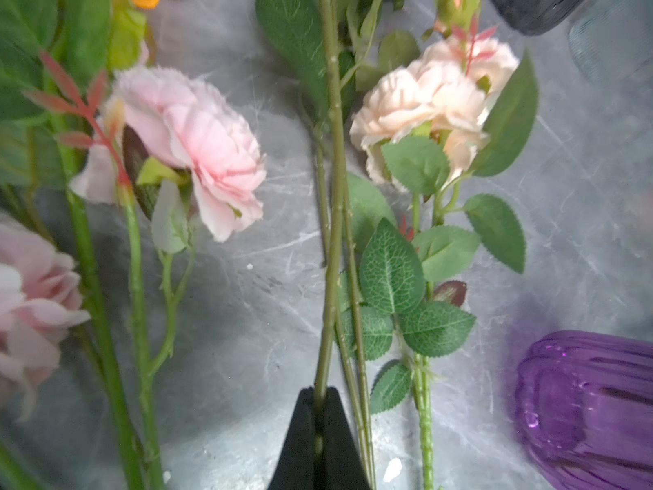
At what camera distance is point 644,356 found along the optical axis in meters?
0.165

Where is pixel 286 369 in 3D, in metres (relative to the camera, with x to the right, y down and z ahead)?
(-0.022, 0.062, 0.145)

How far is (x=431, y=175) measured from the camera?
0.509 ft

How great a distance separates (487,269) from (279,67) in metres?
0.207

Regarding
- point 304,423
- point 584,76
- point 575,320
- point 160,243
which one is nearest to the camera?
point 304,423

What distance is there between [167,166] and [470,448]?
0.232 m

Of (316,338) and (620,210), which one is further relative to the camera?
(620,210)

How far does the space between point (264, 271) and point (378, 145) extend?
0.094 metres

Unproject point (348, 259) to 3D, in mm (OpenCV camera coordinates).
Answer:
(13, 8, 167)

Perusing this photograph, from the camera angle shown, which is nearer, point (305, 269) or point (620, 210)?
point (305, 269)

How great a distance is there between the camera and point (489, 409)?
19.4cm

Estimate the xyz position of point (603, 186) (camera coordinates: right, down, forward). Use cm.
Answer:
(31.3, -6.2, 31.6)

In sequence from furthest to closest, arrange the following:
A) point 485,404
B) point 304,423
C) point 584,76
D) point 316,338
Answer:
1. point 584,76
2. point 485,404
3. point 316,338
4. point 304,423

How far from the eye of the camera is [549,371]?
0.198m

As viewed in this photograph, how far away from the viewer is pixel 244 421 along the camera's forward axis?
0.436ft

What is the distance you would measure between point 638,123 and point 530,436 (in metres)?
0.446

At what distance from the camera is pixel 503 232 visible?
131mm

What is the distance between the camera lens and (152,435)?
0.105 m

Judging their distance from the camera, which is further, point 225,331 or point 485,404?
point 485,404

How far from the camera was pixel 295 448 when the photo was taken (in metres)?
0.065

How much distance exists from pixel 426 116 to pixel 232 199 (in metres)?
0.102

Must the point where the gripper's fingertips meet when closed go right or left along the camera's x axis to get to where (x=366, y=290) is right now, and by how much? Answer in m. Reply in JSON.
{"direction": "right", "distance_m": 0.026}

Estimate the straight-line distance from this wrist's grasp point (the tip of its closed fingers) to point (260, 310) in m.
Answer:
0.065

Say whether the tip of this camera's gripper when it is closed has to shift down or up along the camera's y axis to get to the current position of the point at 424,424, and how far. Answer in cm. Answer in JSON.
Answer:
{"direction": "down", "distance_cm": 4.8}

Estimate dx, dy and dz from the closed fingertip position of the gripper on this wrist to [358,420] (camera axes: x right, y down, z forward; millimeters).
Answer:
(20, 40, 60)

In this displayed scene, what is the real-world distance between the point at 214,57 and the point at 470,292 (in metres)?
0.228

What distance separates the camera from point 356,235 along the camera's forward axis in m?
0.169
